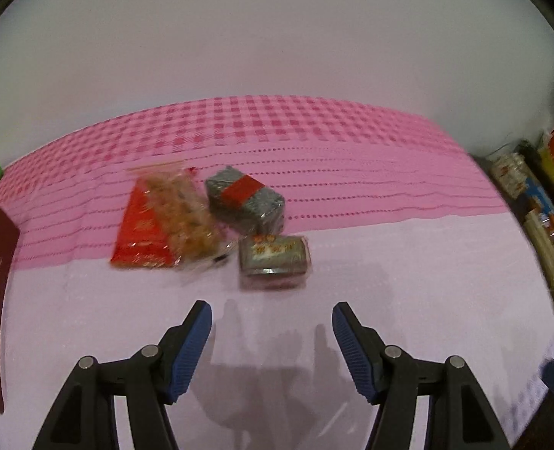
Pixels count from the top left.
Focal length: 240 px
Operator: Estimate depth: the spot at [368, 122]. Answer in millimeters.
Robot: 346 millimeters
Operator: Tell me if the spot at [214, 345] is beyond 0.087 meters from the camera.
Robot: yes
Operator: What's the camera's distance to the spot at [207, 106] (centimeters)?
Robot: 33.3 centimeters
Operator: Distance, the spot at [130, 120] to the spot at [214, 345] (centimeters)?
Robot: 36.7 centimeters
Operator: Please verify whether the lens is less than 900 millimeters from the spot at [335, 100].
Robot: yes
